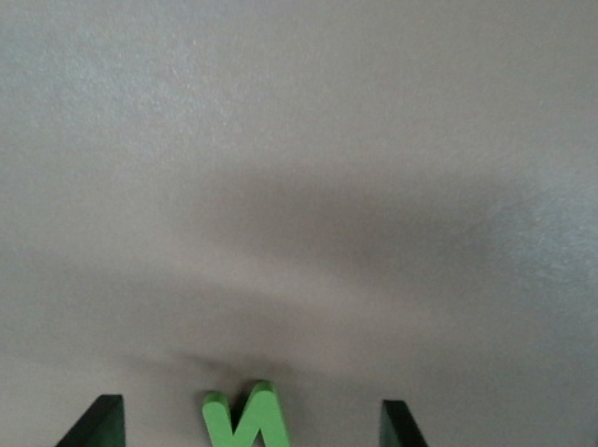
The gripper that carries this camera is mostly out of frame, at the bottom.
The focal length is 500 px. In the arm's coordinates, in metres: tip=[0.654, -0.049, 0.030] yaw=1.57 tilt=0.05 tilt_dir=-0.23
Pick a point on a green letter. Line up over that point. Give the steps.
Green letter: pixel (232, 445)
Spot straight below the gripper: (257, 391)
Gap right in the picture ≈ -0.010 m
Gap up in the picture ≈ -0.024 m
Picture right, in the arm's axes = (cos(yaw), sin(yaw)) = (cos(1.57), sin(1.57)) = (0.001, 1.000)
Picture up, in the arm's axes = (-sin(yaw), cos(yaw)) = (-1.000, 0.001)
Move = gap right × picture right + gap up × picture up = -0.010 × (0.001, 1.000) + (-0.024) × (-1.000, 0.001) = (0.024, -0.010) m
Goal = tip + move = (0.654, -0.049) + (0.024, -0.010) = (0.678, -0.059) m
Distance to move = √(0.024² + (-0.010)²) = 0.026 m
Lined up before moving (within 0.02 m)? 0.026 ≥ 0.02, so no
